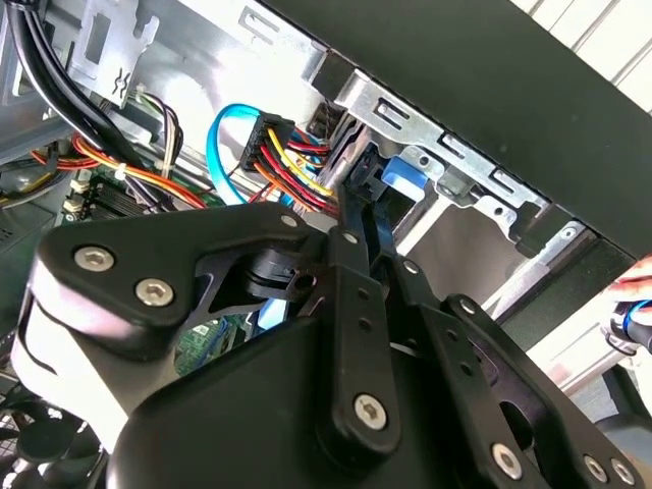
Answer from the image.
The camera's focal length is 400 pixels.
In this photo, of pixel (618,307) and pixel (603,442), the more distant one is pixel (618,307).
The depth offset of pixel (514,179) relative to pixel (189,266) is 53 millimeters.
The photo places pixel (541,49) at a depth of 111 millimeters.
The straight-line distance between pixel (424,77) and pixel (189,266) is 84 millimeters.
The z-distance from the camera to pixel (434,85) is 117 millimeters.
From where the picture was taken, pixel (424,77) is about 116 millimeters away.
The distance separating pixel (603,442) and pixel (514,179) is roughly 81 millimeters.
